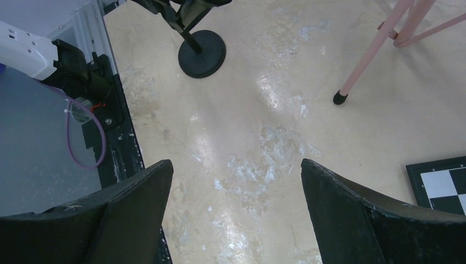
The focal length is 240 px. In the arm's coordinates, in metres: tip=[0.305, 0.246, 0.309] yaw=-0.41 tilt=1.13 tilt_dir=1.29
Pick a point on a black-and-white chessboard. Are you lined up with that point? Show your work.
Black-and-white chessboard: pixel (437, 177)
Spot straight below the gripper: (280, 197)
Gap right in the picture ≈ 0.232 m
Gap up in the picture ≈ 0.022 m
Picture right, in the arm's axes = (cos(yaw), sin(yaw)) = (cos(-0.41), sin(-0.41)) = (0.917, -0.399)
Picture up, in the arm's axes = (-sin(yaw), cos(yaw)) = (0.399, 0.917)
Move = gap right × picture right + gap up × picture up = 0.232 × (0.917, -0.399) + 0.022 × (0.399, 0.917) = (0.222, -0.072) m
Target = tip + move = (0.305, 0.246) + (0.222, -0.072) = (0.527, 0.174) m
Distance to move = √(0.222² + (-0.072)²) = 0.233 m
Lined up (within 0.02 m)? 0.233 ≥ 0.02, so no
